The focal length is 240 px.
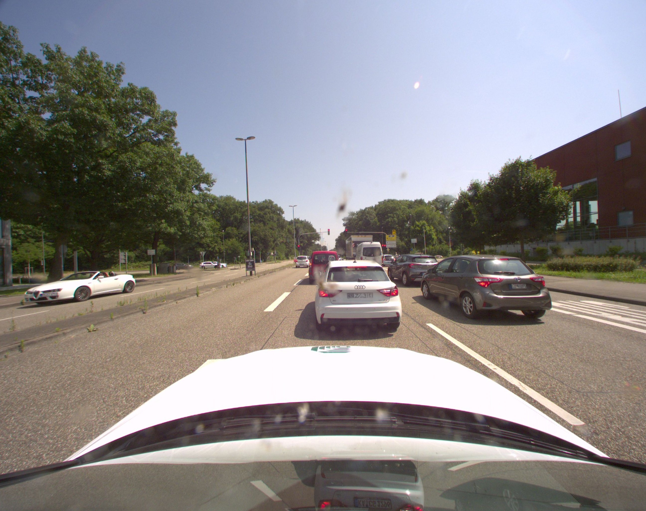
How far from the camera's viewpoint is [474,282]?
560cm

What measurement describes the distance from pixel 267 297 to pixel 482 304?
684 centimetres

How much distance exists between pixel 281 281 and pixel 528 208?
697 inches

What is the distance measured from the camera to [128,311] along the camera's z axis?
628 cm

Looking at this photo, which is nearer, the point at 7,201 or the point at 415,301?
the point at 415,301

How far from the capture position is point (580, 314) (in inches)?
235

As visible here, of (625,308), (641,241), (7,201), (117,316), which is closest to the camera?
(117,316)

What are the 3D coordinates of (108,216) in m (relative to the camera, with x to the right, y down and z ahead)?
(-16.60, -2.77, 18.32)

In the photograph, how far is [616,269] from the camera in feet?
39.4

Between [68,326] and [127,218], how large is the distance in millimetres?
19545

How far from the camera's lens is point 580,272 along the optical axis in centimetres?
1217

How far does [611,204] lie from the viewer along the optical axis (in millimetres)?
21791

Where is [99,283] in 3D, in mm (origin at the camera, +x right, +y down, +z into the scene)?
(-11022, 1375, 11675)

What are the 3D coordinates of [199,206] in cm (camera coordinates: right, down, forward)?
(-1806, -653, 3406)

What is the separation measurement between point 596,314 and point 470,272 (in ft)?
10.7

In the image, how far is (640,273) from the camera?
35.9 feet

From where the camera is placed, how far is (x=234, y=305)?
24.9ft

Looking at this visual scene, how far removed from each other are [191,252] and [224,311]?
74751mm

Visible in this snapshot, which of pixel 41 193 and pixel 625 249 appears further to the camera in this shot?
pixel 625 249

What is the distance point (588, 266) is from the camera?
12782 millimetres

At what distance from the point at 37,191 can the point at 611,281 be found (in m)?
30.0

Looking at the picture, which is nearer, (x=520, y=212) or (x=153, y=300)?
(x=153, y=300)

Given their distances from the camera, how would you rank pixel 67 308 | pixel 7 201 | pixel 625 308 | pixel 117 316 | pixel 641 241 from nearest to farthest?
pixel 117 316 < pixel 625 308 < pixel 67 308 < pixel 7 201 < pixel 641 241
